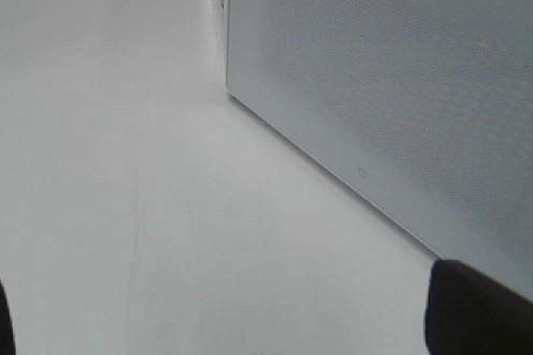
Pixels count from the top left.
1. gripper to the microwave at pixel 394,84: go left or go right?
right
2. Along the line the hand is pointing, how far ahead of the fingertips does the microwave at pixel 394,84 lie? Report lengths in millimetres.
260
